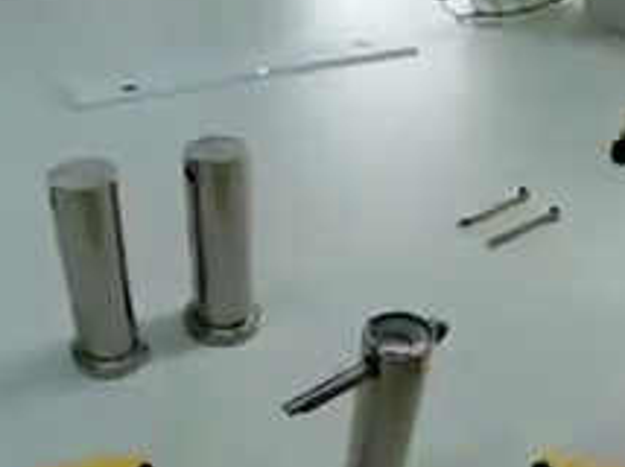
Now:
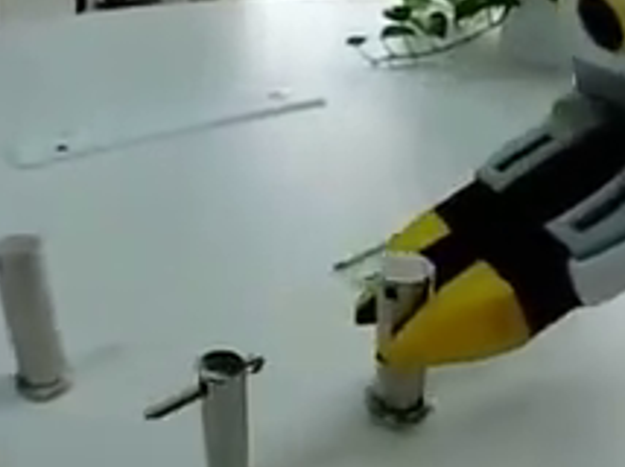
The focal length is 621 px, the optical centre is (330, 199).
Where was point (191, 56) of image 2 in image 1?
[262, 5]
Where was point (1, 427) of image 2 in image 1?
[64, 410]
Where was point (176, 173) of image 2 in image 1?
[262, 117]
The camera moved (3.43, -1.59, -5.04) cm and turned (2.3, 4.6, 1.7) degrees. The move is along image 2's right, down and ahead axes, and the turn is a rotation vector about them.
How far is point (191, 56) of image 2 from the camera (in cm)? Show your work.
In image 1: (262, 5)
Lens distortion: too large to triangulate
Depth ≈ 73.6 cm
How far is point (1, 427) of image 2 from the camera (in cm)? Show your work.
In image 1: (64, 410)
Lens distortion: too large to triangulate
Depth ≈ 20.5 cm
